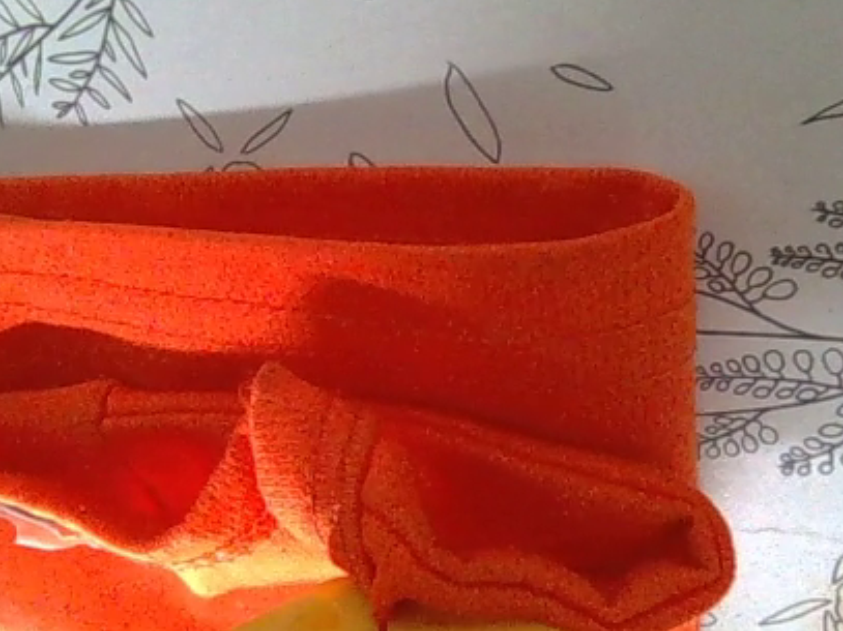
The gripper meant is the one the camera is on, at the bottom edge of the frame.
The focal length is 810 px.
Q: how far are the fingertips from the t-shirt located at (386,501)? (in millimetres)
approx 18 millimetres
